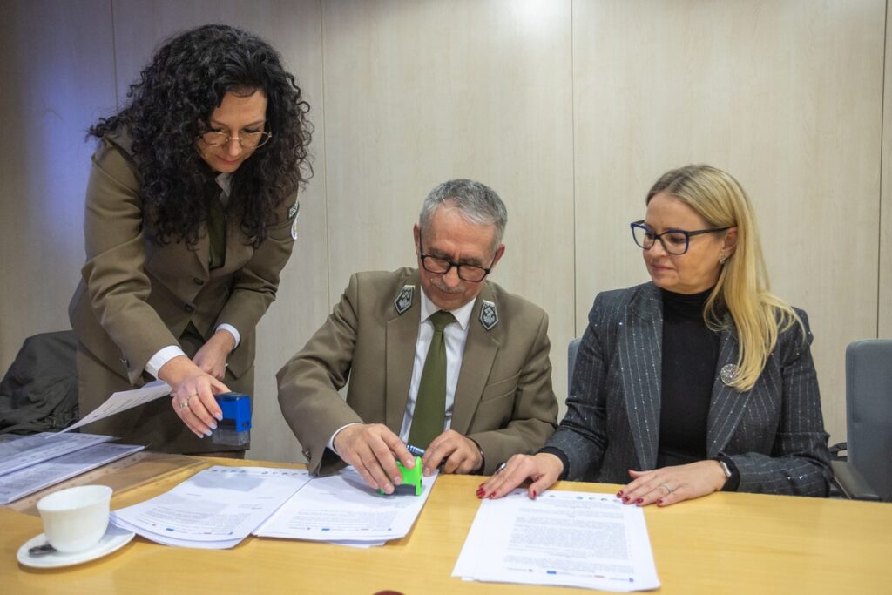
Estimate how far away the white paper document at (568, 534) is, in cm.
117.1
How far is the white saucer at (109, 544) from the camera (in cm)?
112.8
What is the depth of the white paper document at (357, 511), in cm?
129.8
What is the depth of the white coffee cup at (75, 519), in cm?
113.3
